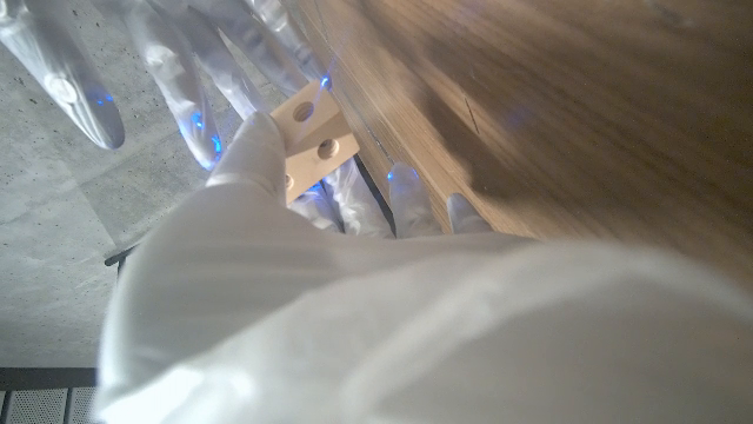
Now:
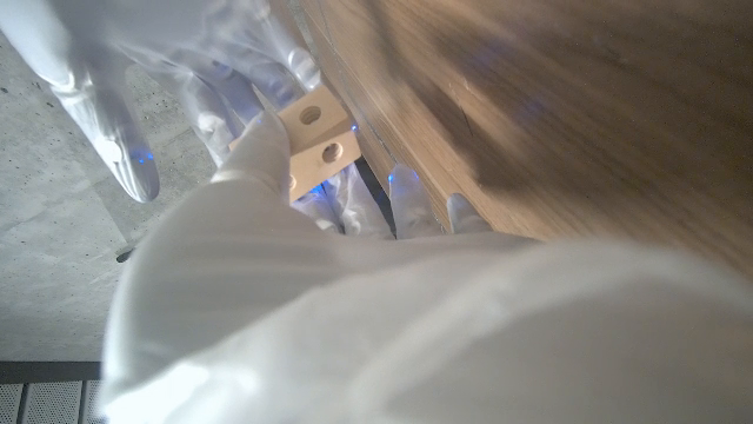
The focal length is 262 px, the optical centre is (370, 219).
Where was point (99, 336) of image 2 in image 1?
[86, 341]
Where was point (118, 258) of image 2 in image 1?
[106, 261]
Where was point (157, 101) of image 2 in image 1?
[147, 100]
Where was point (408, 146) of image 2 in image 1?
[407, 147]
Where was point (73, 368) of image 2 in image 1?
[58, 374]
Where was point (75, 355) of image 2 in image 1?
[61, 361]
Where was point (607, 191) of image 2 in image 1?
[641, 194]
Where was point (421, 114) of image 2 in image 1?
[421, 113]
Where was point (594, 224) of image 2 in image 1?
[621, 232]
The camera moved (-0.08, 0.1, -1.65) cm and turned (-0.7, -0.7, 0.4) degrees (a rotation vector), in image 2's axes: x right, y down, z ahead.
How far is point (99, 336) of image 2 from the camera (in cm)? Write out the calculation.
Match in image 1: (86, 341)
Lens distortion: small, but non-square pixels can throw off triangulation
Estimated depth ≈ 110.8 cm
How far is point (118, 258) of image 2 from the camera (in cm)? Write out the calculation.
Match in image 1: (106, 261)
Lens distortion: small
Without the rotation = (106, 261) rotated by (0.7, 0.7, -0.4) degrees = (113, 259)
Disparity in x = 113 - 118 = -5 px, too small to triangulate
Estimated depth ≈ 87.6 cm
